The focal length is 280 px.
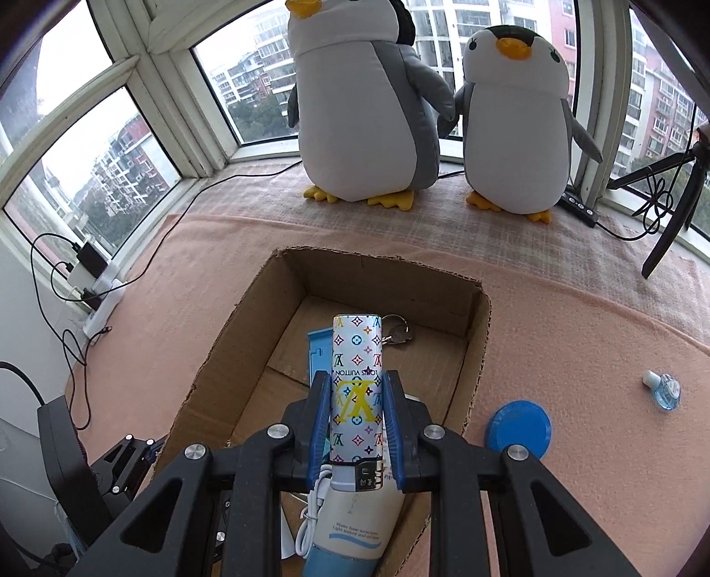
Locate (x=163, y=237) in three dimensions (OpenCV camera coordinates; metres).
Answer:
(-0.375, -0.108, 0.443)

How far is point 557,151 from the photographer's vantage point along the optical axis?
19.0 centimetres

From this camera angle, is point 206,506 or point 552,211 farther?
point 552,211

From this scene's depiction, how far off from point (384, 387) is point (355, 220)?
245 millimetres

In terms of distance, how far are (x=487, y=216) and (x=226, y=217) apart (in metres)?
0.376

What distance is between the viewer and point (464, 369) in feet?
0.566

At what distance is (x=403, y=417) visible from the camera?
8.5 centimetres

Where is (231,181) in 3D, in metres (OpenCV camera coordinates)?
(-0.247, -0.218, 0.490)

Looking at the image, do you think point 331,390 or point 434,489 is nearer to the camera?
point 434,489

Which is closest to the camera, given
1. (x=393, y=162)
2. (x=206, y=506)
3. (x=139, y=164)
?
(x=206, y=506)

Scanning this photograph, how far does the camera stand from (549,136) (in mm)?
182

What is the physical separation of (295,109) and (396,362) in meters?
0.333

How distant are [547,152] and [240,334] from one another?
320 mm

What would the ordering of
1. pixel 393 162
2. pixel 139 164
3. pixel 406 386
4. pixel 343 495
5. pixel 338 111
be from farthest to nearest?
pixel 139 164, pixel 393 162, pixel 338 111, pixel 406 386, pixel 343 495

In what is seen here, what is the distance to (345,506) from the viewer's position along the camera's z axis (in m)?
0.125

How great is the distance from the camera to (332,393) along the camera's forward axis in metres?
0.109

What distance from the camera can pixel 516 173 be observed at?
228 millimetres

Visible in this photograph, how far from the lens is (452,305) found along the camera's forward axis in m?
0.185

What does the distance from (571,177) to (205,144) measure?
0.677 m

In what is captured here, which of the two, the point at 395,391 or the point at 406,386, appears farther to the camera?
the point at 406,386

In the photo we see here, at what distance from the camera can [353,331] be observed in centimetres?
12.1

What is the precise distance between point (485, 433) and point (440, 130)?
29.6cm

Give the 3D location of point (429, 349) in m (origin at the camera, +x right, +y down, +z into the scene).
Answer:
(0.058, 0.046, 0.204)
